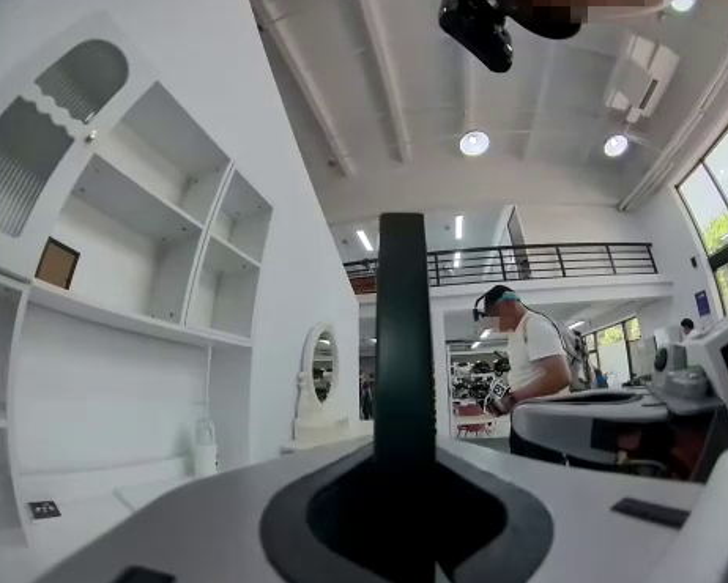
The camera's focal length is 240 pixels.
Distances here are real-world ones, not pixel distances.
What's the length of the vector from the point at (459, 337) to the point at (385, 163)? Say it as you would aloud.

Four hundred fifty-six centimetres.

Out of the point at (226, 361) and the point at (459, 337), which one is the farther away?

The point at (459, 337).

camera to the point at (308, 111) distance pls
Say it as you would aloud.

Four hundred twenty-six centimetres.

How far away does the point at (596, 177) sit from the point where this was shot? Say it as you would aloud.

Four hundred ten centimetres.

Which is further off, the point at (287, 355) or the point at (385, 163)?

The point at (385, 163).

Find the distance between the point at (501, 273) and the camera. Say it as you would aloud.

Four hundred fifteen centimetres.

